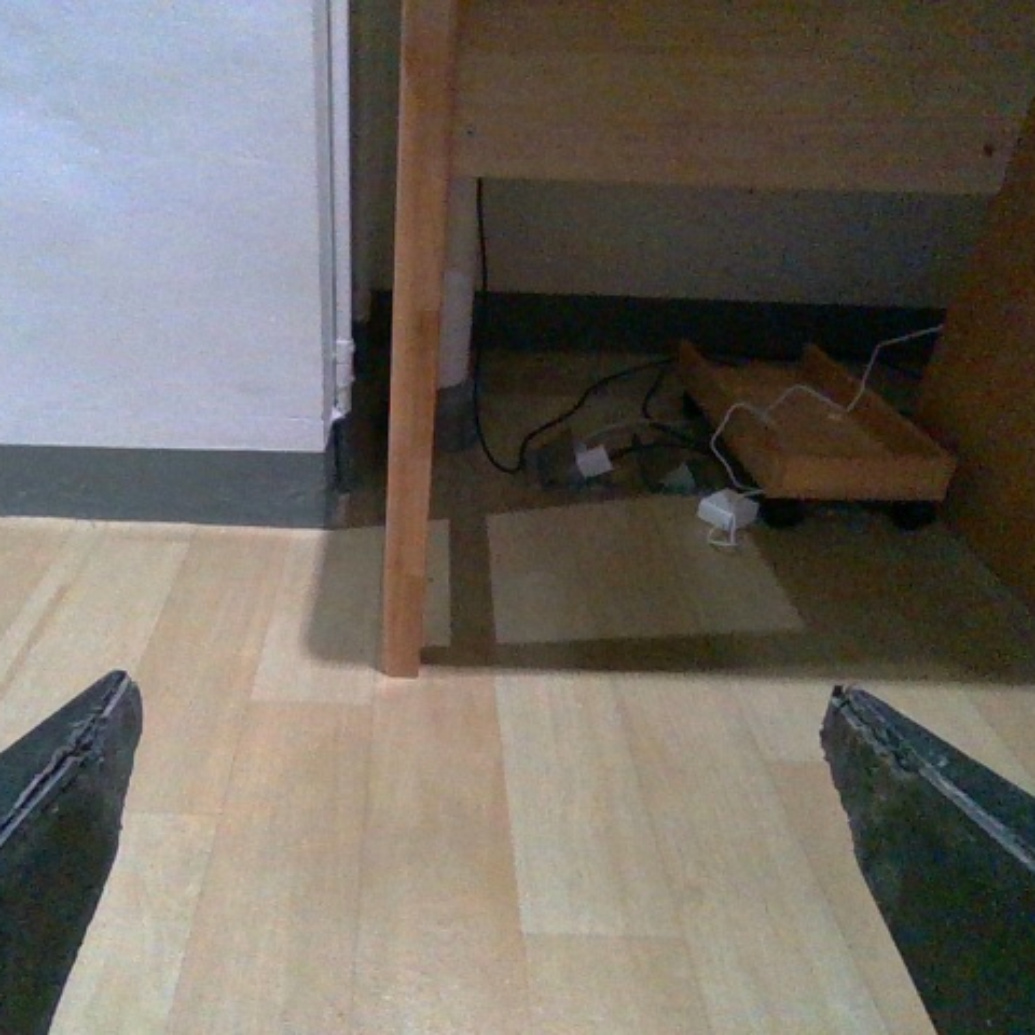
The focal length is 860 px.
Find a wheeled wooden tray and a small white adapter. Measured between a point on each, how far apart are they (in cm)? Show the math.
Wheeled wooden tray: pixel (816, 451), depth ≈ 114.6 cm
Small white adapter: pixel (729, 512), depth ≈ 114.0 cm
Difference in the image plane ≈ 14.4 cm
Depth difference = 114.6 − 114.0 = 0.6 cm
Straight-line distance = √(difference in the image plane² + depth difference²) = √(14.4² + 0.6²) = 14.4 cm
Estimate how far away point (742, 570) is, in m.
1.087
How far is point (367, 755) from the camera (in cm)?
80.6
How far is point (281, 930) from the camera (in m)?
0.652
